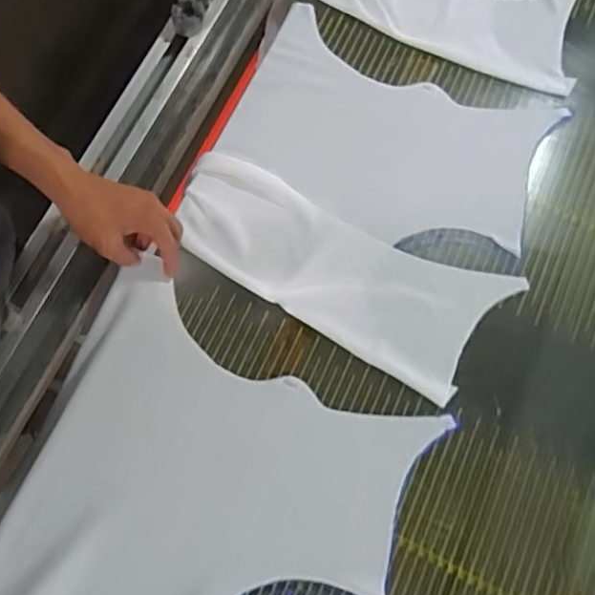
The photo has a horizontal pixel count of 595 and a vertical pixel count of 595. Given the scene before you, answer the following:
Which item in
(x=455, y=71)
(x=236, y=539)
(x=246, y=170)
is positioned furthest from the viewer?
(x=455, y=71)

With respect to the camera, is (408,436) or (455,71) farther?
(455,71)

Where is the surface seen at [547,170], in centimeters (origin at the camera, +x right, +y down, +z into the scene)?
(29.0, -15.6, 77.8)

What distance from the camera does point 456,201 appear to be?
29.31 inches

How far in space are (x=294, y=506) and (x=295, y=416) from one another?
0.278 ft

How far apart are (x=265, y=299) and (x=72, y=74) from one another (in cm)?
142.3

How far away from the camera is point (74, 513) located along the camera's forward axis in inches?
24.85

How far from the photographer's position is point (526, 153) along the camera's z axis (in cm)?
77.1

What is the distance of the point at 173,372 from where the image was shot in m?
0.67

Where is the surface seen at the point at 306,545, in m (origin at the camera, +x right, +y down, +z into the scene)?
(0.003, 0.234, 0.648)

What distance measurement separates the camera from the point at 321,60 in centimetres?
76.3

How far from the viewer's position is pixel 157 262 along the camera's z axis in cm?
66.8

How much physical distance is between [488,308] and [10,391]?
51.1 centimetres

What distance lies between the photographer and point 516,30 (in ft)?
2.66

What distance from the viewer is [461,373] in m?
0.69

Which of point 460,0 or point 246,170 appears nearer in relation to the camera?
point 246,170

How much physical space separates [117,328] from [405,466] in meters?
0.33

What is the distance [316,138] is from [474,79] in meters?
0.21

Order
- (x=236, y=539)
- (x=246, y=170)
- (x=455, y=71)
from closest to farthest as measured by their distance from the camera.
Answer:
(x=236, y=539) → (x=246, y=170) → (x=455, y=71)

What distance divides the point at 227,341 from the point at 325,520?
0.20 m

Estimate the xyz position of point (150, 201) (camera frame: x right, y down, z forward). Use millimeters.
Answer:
(-150, -99, 613)

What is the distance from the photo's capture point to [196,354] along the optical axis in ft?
2.20

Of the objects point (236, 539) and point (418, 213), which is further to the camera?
point (418, 213)
